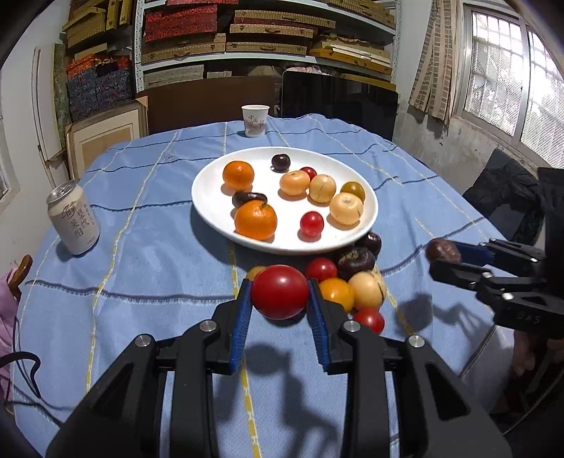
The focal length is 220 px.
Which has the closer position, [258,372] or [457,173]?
[258,372]

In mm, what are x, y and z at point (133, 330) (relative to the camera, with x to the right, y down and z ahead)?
(-134, 91, 152)

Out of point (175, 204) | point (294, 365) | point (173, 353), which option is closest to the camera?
point (173, 353)

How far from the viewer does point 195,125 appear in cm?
117.6

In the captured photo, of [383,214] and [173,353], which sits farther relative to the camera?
[383,214]

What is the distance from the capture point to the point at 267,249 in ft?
0.66

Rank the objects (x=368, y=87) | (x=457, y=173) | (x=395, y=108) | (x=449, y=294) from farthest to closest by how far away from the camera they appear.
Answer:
(x=395, y=108) → (x=368, y=87) → (x=457, y=173) → (x=449, y=294)

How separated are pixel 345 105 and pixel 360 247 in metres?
1.46

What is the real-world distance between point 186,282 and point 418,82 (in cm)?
187.2

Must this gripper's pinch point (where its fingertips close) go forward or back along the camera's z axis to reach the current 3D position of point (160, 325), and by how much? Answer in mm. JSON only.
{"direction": "forward", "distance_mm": 32}

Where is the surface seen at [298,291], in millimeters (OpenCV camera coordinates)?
(10, 30, 106)

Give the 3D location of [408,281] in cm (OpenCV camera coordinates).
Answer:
(15.1, 5.7, 21.7)

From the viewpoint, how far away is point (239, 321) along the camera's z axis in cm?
8.4

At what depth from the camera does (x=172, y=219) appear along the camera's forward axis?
0.897 ft

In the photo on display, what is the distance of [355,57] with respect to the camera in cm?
110.5

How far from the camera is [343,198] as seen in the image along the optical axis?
262 mm

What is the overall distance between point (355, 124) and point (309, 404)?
5.536 feet

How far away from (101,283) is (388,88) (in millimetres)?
1979

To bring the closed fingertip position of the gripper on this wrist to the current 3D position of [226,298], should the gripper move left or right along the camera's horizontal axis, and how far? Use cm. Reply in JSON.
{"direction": "left", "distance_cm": 5.0}

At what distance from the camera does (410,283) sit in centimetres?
21.4

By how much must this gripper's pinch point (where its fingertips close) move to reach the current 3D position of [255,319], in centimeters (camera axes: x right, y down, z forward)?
(-2.1, 4.3, 5.1)

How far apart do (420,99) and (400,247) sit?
160.1cm

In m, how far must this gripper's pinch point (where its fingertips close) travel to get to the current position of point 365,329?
0.07

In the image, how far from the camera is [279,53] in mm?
1054

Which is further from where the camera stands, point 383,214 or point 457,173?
point 457,173

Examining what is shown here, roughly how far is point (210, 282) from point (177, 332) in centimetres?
6.3

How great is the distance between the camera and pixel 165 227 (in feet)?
0.85
